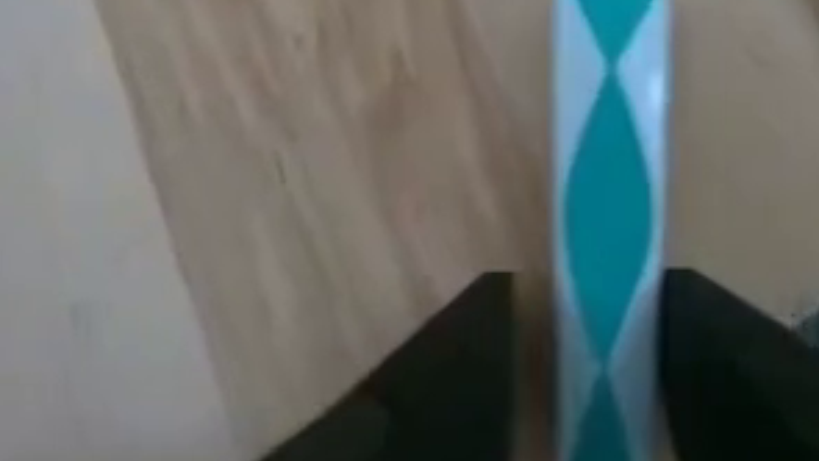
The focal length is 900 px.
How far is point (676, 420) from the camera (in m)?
0.10
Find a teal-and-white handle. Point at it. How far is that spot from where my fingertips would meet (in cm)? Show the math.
Where the fingertips would meet: pixel (592, 316), depth ≈ 11.0 cm
Teal-and-white handle: pixel (609, 20), depth ≈ 9.9 cm
Forward = object depth - fingertip depth = 9.9 - 11.0 = -1.1 cm
Right of the fingertips ≈ 0.1 cm
Down from the fingertips ≈ -3.4 cm
Straight-line distance = √(forward² + right² + down²) = √((-1.1)² + 0.1² + (-3.4)²) = 3.6 cm
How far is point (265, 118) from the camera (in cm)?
11.7
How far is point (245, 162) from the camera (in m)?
0.12
